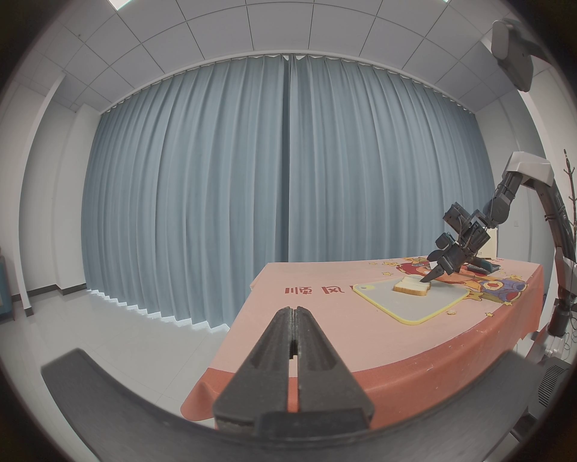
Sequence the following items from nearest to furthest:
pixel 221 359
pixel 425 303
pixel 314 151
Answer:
pixel 221 359, pixel 425 303, pixel 314 151

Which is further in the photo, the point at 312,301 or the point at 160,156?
the point at 160,156

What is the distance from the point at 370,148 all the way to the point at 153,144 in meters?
2.131

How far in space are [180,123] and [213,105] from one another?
36.8cm

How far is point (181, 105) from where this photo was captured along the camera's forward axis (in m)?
1.180

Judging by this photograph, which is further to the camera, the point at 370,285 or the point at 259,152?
the point at 259,152

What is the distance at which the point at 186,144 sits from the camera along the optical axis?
1.190 metres

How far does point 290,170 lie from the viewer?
45.46 inches

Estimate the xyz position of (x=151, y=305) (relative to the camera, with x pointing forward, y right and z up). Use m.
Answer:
(1.209, -1.430, -0.774)

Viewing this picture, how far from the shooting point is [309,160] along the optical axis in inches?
46.51

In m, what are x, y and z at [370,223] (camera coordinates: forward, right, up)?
(1.190, 0.668, 0.060)

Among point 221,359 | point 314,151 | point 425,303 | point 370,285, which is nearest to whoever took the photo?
point 221,359

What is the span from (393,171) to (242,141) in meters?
1.349

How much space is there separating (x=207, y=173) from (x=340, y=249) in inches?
49.24

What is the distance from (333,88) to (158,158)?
1.857 m

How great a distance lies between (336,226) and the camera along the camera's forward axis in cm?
119.8

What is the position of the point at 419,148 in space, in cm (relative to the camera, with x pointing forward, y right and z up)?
(118.5, 133.4, 84.5)

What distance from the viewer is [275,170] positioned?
116.0cm

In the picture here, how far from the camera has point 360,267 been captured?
1.888 feet

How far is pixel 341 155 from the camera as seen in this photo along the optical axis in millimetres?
1188

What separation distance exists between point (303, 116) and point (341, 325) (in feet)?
4.944

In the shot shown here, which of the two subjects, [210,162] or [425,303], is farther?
[210,162]

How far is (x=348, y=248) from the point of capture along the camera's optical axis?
1.201 metres
